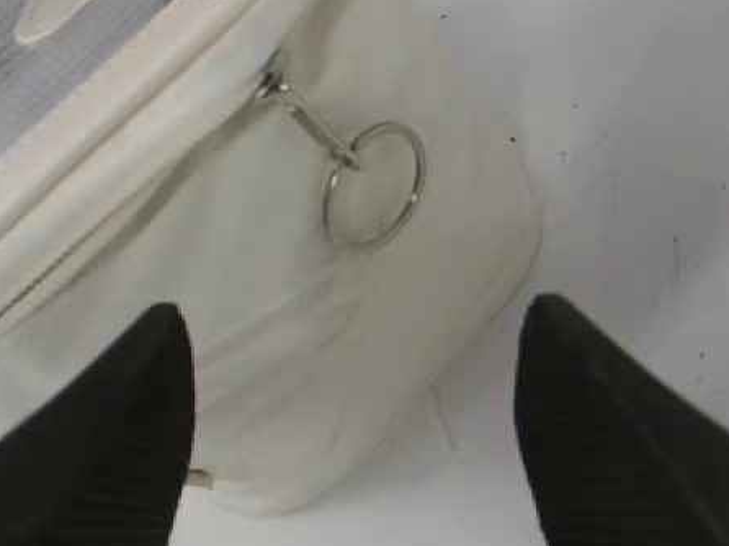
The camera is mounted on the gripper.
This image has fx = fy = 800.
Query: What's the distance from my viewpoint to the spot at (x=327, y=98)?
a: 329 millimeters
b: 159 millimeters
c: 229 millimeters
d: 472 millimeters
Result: b
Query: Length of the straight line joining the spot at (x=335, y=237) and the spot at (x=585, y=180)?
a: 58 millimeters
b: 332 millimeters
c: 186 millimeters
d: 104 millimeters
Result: d
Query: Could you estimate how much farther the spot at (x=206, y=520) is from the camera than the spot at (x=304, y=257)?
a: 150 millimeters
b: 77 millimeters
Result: b
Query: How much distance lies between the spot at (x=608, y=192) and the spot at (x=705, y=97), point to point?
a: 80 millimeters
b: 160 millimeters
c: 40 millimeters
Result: c
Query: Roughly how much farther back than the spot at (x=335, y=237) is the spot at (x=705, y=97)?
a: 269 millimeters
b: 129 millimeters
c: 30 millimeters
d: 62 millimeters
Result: d
